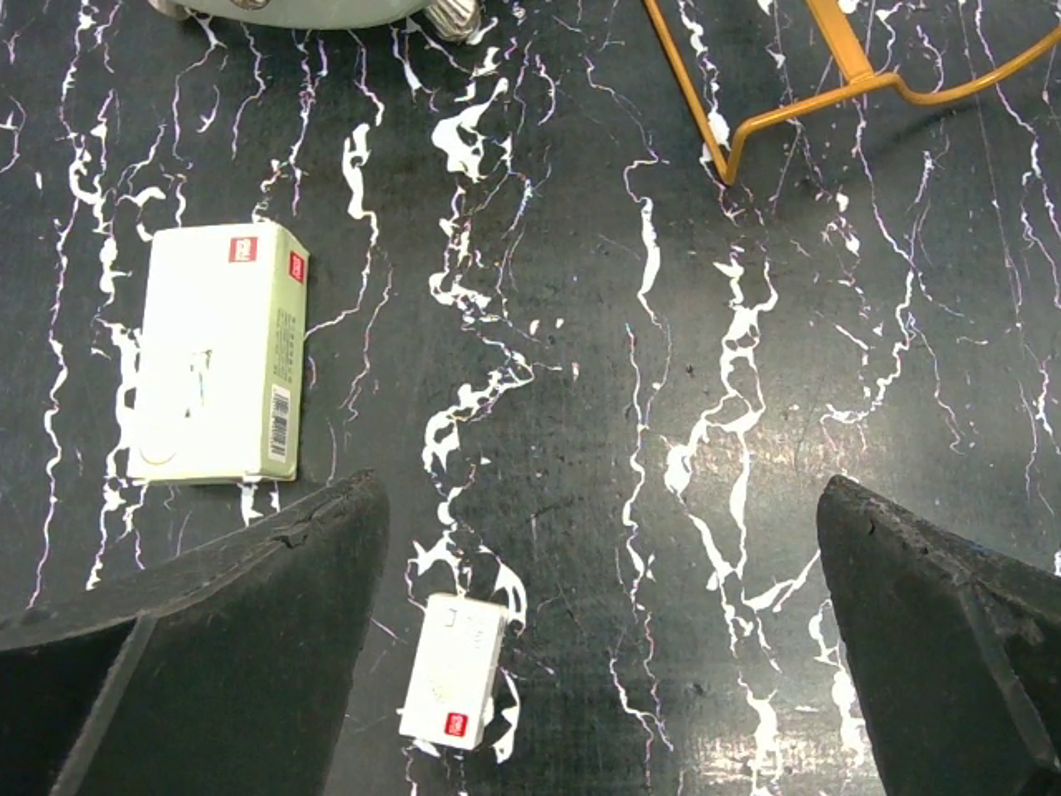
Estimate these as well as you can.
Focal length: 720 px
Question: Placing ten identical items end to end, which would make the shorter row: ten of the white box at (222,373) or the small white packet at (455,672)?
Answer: the small white packet

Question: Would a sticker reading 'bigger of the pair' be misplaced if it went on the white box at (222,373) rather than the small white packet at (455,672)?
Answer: no

